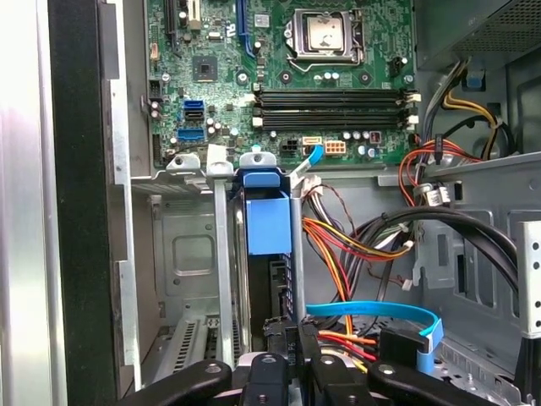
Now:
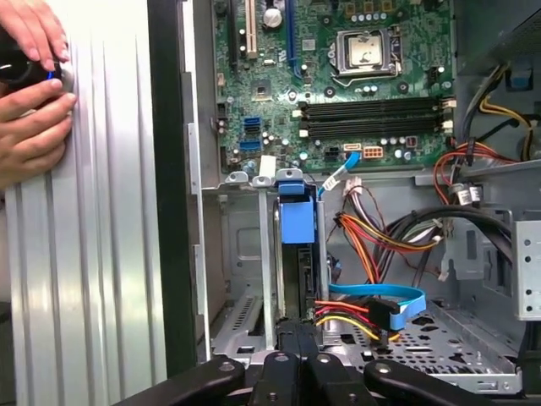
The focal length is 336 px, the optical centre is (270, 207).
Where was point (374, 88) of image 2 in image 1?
[336, 75]
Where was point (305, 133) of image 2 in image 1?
[259, 121]
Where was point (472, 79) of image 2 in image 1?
[431, 76]
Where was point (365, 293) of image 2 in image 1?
[338, 312]
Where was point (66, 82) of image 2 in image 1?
out of view
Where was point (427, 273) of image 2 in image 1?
[390, 283]
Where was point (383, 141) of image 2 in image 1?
[346, 135]
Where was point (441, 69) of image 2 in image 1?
[405, 61]
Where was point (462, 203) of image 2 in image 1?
[432, 204]
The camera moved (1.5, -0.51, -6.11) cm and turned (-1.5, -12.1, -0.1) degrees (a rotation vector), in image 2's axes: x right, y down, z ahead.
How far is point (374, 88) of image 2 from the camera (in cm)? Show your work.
Match in image 1: (336, 75)
Lens distortion: small
With the camera's turn undone = (336, 75) rotated by (1.5, 12.1, 0.1) degrees = (416, 55)
Disparity in x = 416 - 374 = 42 px
Pixels from centre = 416 - 270 = 146 px
Depth = (focal length * move right - pixels from centre * move ahead) / disparity = (336 * 1.5 - 146 * (-6.11)) / 42 = (504 - (-892.06)) / 42 = 1396.06 / 42 = 33.2 cm
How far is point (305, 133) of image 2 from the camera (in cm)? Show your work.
Match in image 1: (259, 121)
Lens distortion: small
With the camera's turn undone = (259, 121) rotated by (1.5, 12.1, 0.1) degrees = (331, 110)
Disparity in x = 331 - 305 = 26 px
Pixels from centre = 331 - 270 = 61 px
Depth = (focal length * move right - pixels from centre * move ahead) / disparity = (336 * 1.5 - 61 * (-6.11)) / 26 = (504 - (-372.71)) / 26 = 876.71 / 26 = 33.7 cm
